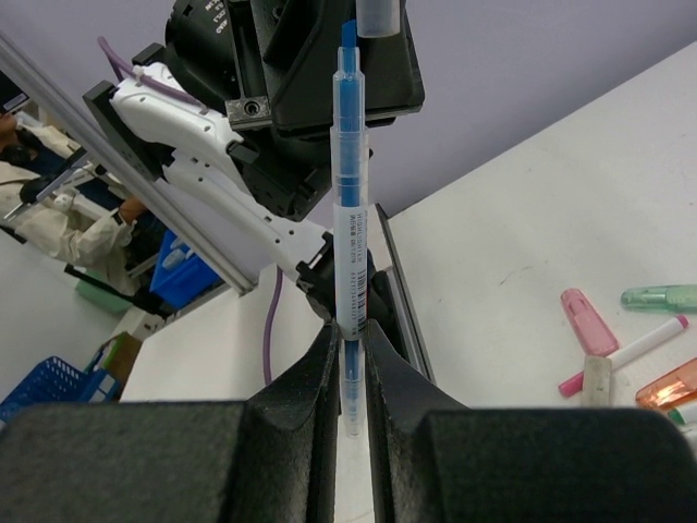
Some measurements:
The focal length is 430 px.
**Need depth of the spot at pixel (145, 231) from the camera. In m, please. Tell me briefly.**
About 1.468 metres.

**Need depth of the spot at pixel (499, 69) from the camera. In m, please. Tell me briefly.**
About 0.670 metres.

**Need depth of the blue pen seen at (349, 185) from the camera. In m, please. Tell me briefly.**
About 0.114 metres.

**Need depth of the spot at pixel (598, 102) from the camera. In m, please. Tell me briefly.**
About 0.651 metres.

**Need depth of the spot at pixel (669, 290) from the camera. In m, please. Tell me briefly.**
About 0.385 metres.

